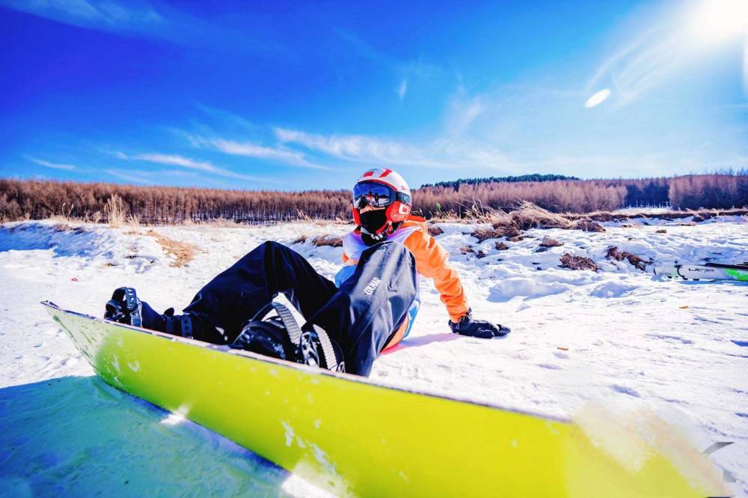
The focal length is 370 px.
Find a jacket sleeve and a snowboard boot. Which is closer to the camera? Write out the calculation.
Jacket sleeve: at (438, 272), depth ≈ 162.8 cm
Snowboard boot: at (288, 340), depth ≈ 90.3 cm
Comparison: 90.3 < 162.8
Closer to the camera: snowboard boot
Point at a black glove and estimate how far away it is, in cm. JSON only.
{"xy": [477, 328], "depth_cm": 177.0}
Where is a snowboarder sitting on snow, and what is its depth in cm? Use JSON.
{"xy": [320, 300], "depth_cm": 132.7}
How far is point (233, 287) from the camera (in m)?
1.277
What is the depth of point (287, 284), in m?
1.279
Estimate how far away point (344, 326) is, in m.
0.960
